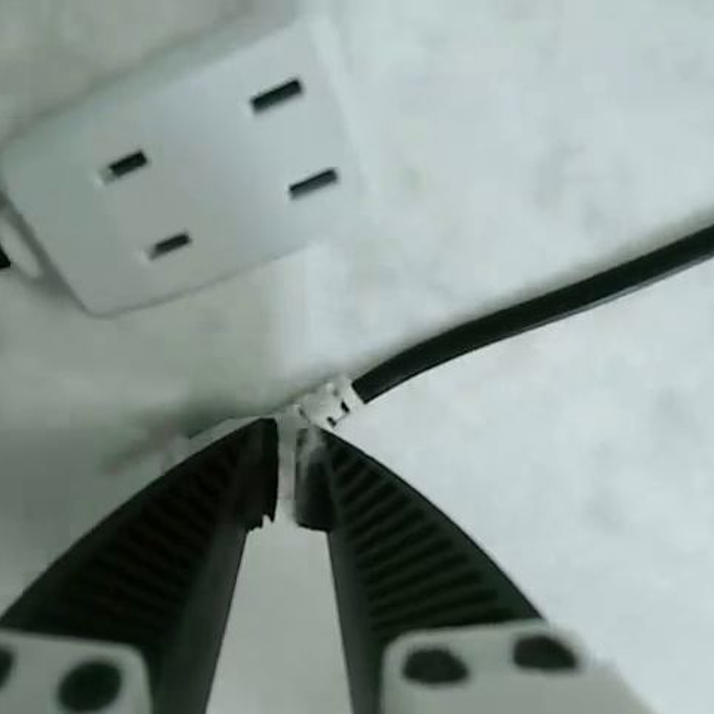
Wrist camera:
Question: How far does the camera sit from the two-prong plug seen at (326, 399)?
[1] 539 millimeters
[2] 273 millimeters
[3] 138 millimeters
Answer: [3] 138 millimeters

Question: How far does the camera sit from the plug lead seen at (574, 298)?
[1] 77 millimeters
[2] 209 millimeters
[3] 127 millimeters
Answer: [3] 127 millimeters

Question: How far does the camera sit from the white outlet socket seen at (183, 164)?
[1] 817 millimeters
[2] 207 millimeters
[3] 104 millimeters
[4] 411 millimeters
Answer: [3] 104 millimeters

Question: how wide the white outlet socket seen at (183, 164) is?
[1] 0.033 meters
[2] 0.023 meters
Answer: [1] 0.033 meters

